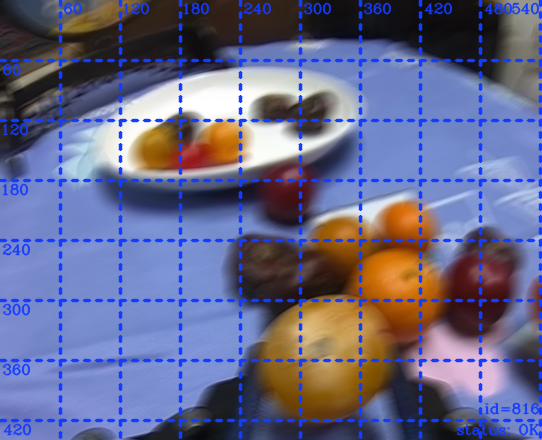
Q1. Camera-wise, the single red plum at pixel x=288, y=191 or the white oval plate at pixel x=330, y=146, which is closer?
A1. single red plum

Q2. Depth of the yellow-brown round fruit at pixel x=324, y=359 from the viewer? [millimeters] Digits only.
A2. 94

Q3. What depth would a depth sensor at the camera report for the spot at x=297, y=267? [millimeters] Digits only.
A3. 156

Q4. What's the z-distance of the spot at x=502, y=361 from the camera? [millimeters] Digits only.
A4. 139

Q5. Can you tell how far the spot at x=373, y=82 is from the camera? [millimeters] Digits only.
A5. 481

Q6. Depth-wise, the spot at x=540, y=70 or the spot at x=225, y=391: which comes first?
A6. spot at x=225, y=391

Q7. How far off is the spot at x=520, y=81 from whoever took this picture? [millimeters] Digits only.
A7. 1261

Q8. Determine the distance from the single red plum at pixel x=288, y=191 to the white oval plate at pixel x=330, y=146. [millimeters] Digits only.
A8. 65

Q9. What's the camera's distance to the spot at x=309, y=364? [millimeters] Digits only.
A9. 94

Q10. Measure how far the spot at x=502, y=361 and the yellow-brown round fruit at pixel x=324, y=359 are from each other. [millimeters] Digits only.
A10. 118

